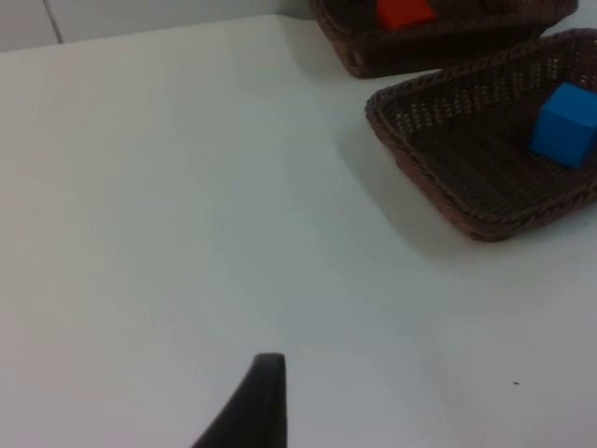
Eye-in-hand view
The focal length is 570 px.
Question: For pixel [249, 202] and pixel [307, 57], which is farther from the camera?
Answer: pixel [307, 57]

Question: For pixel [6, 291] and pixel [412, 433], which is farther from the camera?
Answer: pixel [6, 291]

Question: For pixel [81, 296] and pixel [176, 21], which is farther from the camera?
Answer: pixel [176, 21]

